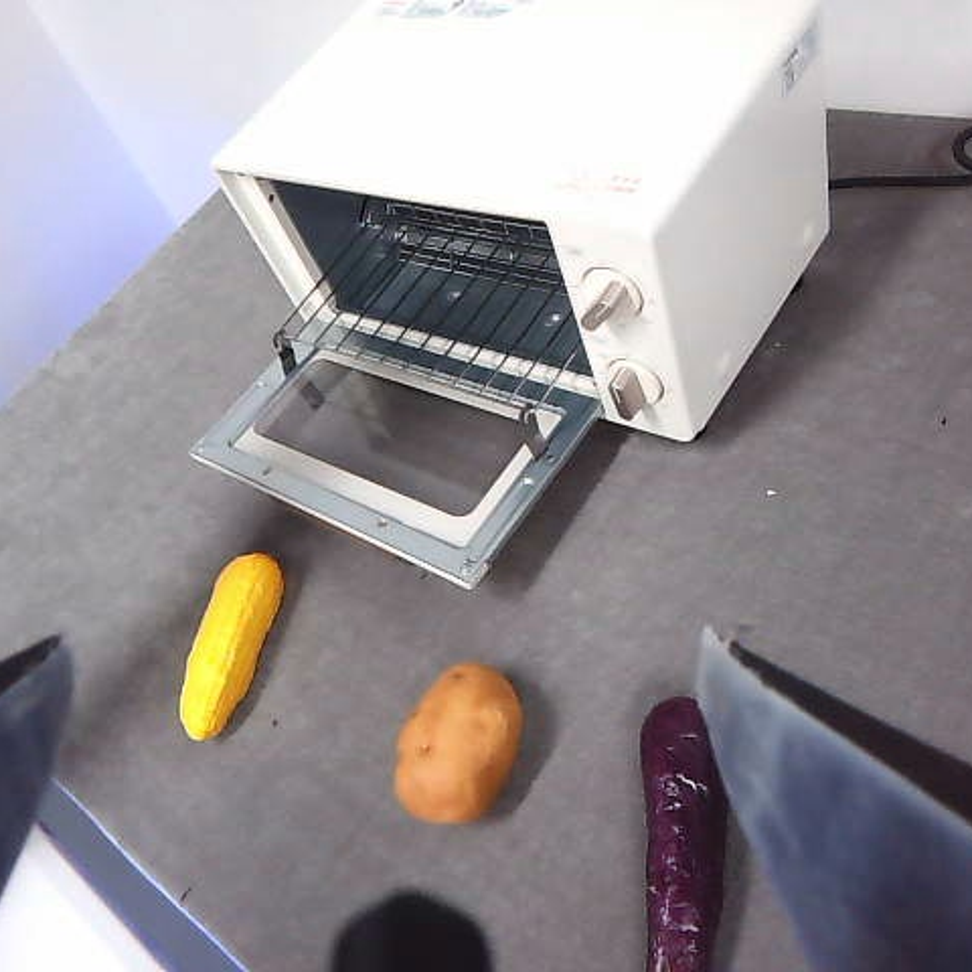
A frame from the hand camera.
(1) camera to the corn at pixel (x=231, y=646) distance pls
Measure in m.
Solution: Around 0.615m.
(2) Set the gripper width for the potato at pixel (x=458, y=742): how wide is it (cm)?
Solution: My estimate is 6.6cm.
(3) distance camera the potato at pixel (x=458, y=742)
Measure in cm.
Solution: Its depth is about 49.4cm.
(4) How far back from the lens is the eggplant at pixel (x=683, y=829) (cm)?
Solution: Close to 44.3cm.
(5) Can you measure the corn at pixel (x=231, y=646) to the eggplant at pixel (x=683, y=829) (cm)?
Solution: I'd say 30.9cm.
